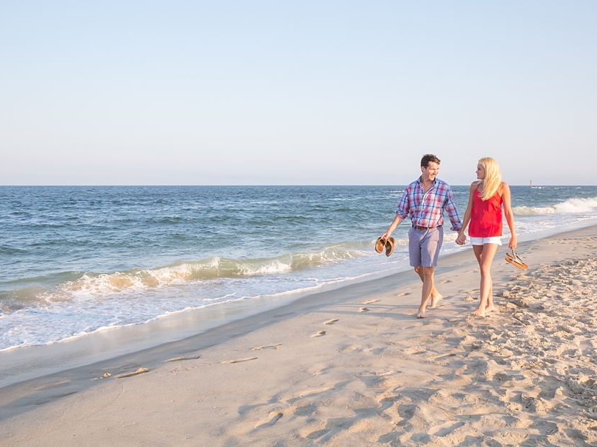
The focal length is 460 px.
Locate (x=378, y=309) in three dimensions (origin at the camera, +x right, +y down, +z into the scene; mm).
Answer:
(1021, 1098, 5831)

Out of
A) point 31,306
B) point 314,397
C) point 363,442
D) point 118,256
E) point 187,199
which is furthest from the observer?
point 187,199

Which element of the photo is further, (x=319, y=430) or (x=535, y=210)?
(x=535, y=210)

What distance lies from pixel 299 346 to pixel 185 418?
1.66 meters

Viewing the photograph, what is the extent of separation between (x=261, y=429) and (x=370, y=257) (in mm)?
9947

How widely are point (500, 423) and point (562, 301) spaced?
3.38 metres

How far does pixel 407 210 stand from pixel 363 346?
1.76m

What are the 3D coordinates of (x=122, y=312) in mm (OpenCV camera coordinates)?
(-2731, 1387, 7121)

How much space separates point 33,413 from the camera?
338cm

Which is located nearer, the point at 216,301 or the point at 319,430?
the point at 319,430

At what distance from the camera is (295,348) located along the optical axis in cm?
442

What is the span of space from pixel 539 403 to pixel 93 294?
7.76m

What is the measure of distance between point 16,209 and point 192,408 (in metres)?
31.3

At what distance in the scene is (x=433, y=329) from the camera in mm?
4643

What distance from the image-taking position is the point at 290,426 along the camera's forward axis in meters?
2.77

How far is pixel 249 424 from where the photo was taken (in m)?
2.85

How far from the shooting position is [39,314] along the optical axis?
277 inches

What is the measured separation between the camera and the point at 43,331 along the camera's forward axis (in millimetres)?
6106

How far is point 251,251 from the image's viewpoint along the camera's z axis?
1350 cm

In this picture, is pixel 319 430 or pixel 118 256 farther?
pixel 118 256

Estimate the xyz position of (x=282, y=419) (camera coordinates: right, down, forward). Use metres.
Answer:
(-0.10, 1.24, 2.88)

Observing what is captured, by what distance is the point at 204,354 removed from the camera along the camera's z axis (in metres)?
4.53

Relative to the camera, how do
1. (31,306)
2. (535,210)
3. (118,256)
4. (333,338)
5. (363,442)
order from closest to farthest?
(363,442) → (333,338) → (31,306) → (118,256) → (535,210)
